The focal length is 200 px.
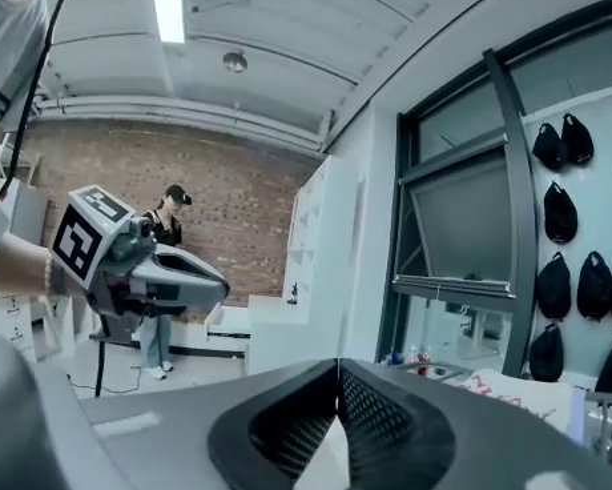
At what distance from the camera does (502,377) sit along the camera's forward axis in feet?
1.042

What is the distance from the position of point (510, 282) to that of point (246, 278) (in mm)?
2193

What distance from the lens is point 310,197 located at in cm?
164.5

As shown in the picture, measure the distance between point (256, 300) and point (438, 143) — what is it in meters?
2.101

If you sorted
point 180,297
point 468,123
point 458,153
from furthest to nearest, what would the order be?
point 468,123 > point 458,153 > point 180,297

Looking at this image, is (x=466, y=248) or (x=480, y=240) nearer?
(x=480, y=240)

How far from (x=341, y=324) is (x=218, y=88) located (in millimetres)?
2652

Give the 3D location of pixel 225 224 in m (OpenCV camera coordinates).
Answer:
(-0.865, -0.224, 2.148)

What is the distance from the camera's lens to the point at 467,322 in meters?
0.906

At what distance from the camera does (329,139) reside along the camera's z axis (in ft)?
7.272

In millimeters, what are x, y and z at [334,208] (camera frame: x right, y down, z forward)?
(185, -244, 1315)

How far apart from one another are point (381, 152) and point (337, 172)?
0.452 meters

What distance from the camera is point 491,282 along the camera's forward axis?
0.674 meters

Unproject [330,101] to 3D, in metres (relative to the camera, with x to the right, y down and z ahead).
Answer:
(0.218, -1.539, 1.928)

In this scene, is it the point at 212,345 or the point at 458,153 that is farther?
the point at 212,345

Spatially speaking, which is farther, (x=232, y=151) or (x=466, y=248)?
(x=232, y=151)

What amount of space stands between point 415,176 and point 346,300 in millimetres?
1013

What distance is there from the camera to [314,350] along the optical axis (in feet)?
3.961

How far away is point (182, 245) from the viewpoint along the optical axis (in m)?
2.014

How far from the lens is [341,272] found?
1.297 metres

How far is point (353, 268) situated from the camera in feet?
4.463

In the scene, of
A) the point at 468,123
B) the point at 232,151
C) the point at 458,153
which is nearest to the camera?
the point at 458,153

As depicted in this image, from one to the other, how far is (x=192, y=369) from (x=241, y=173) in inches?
81.37
